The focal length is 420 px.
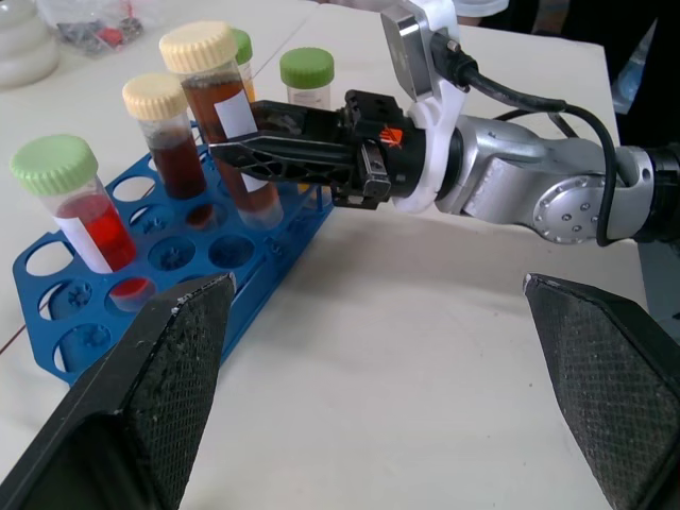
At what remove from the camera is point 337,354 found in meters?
0.26

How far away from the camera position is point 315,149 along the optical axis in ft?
0.70

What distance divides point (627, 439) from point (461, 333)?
0.687ft

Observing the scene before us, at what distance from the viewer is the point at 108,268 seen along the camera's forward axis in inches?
9.31

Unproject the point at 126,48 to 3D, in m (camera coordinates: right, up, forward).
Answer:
(-0.267, 0.262, 0.526)

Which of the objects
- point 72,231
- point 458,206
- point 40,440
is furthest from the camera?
point 458,206

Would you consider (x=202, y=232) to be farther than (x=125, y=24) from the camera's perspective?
No

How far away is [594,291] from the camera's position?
81 millimetres

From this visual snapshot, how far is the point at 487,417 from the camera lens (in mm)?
238

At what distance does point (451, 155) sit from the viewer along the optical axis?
0.751 ft

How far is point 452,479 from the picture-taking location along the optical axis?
0.711 feet

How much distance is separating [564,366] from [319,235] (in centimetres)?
25.1

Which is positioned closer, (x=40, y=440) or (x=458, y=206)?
(x=40, y=440)

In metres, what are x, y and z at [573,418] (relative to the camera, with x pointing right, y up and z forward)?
(0.046, -0.032, 0.083)

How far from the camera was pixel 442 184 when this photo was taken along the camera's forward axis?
0.24 m

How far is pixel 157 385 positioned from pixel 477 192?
0.21m

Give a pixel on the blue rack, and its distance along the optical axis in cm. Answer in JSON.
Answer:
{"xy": [160, 276], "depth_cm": 24.1}
